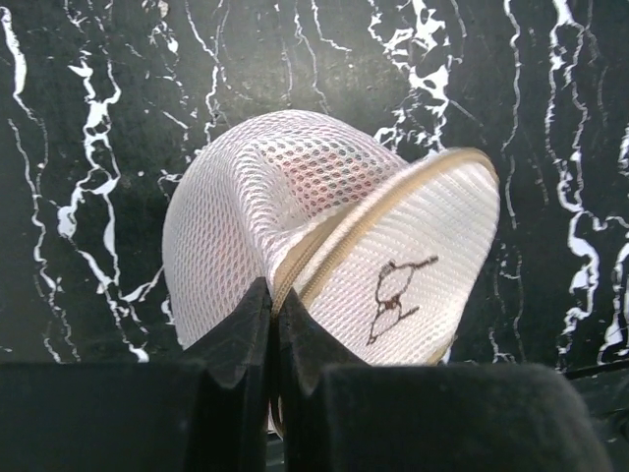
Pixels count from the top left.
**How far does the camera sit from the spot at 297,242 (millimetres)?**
Approx. 140 millimetres.

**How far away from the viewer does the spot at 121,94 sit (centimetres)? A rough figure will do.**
Approx. 25 centimetres.

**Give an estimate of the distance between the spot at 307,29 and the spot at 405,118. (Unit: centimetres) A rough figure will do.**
Approx. 9 centimetres.

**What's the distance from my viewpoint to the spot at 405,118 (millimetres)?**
Approx. 294 millimetres.

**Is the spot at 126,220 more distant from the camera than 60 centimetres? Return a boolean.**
False

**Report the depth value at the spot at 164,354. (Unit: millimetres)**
Approx. 293 millimetres.

